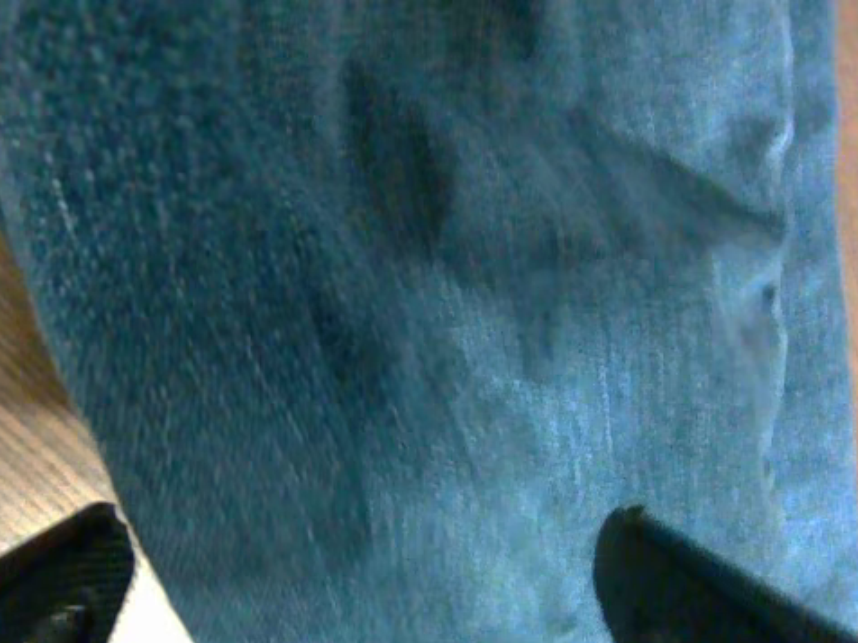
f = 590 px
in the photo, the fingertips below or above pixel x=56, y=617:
above
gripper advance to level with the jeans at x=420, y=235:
3.7 cm
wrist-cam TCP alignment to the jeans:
right: 1.1 cm, up: 4.0 cm
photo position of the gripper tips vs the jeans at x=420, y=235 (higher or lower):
lower
